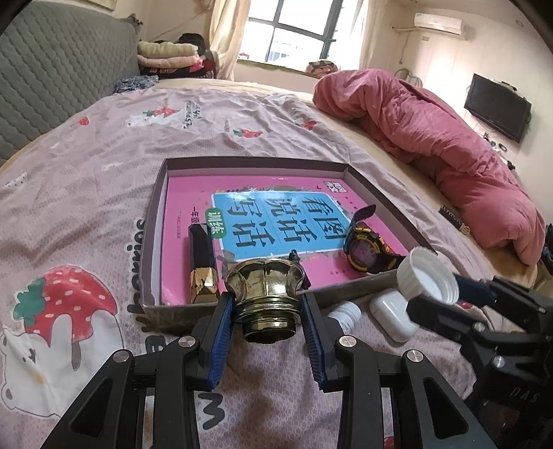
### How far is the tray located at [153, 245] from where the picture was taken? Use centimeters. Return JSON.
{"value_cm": 17.5}

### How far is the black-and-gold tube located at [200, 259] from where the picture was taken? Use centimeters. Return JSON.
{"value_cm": 16.7}

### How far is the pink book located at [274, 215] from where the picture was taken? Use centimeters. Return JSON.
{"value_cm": 26.5}

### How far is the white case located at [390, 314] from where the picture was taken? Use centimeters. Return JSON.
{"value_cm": 18.3}

